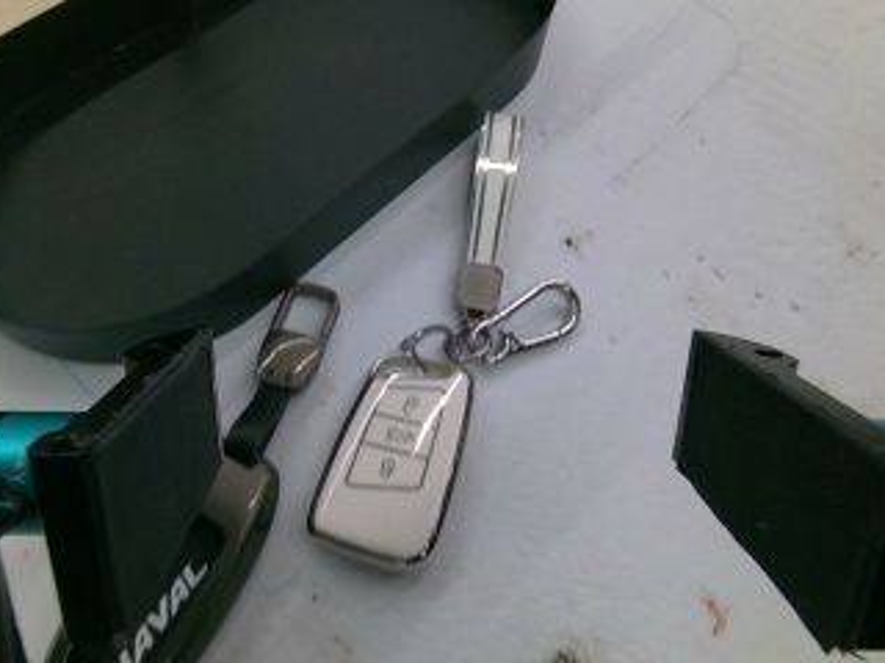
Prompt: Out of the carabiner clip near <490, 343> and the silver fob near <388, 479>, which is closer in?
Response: the silver fob

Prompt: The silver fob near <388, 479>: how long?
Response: 6.6 cm

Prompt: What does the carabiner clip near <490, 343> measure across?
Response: 1.8 cm

